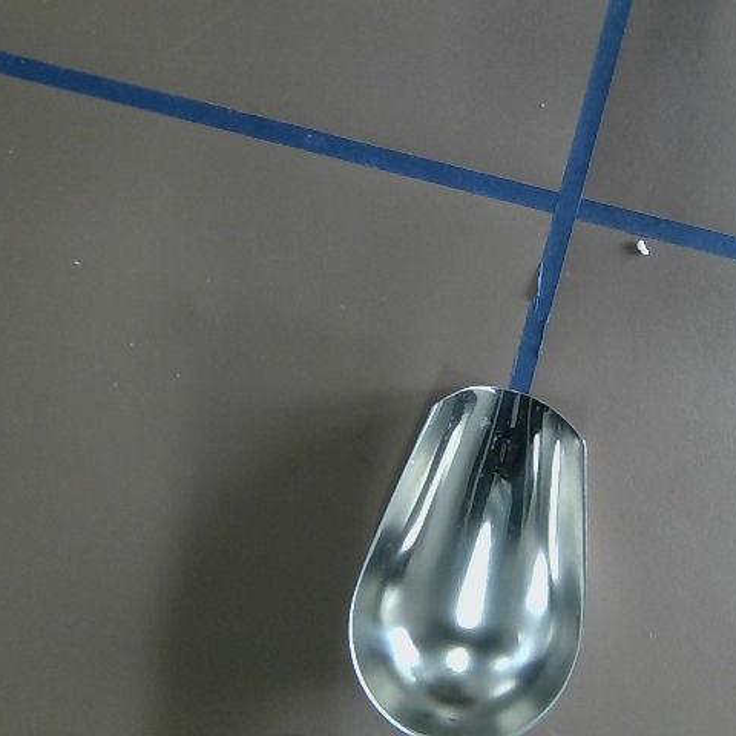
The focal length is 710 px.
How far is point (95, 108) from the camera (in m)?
0.328
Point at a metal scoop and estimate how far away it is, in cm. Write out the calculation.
Location: (465, 629)
Endpoints: (367, 560), (584, 563)
Size in pixels = √((584 - 367)² + (563 - 560)²) = 217 px
True size ≈ 9.7 cm
Depth = focal length × true size / size in pixels = 710 × 9.7 / 217 = 31.7 cm
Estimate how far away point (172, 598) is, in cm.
33.6
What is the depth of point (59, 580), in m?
0.336
